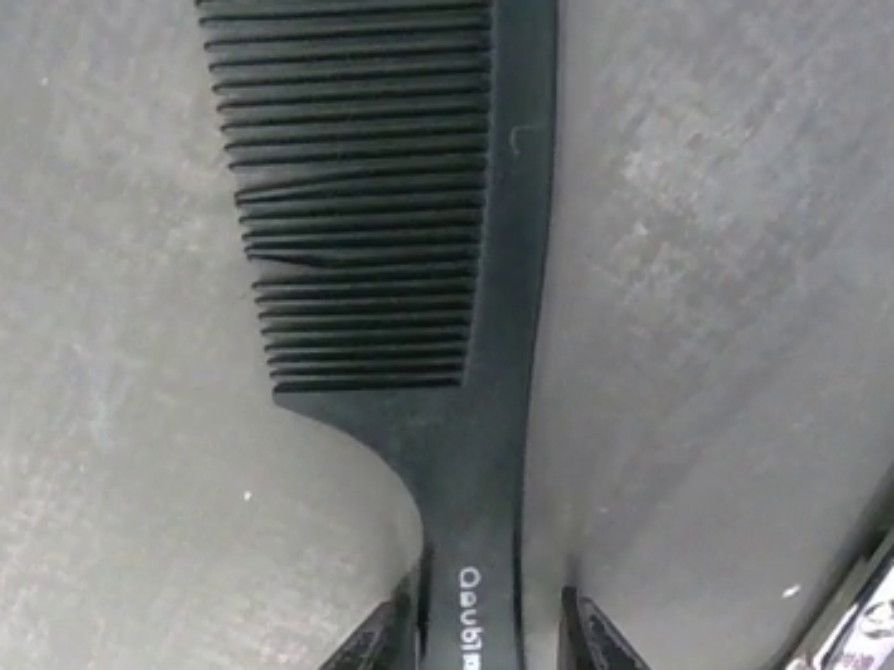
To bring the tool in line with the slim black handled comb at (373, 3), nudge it left.
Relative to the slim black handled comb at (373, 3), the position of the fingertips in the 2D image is lower.
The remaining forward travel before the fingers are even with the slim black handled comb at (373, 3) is 2.1 centimeters.
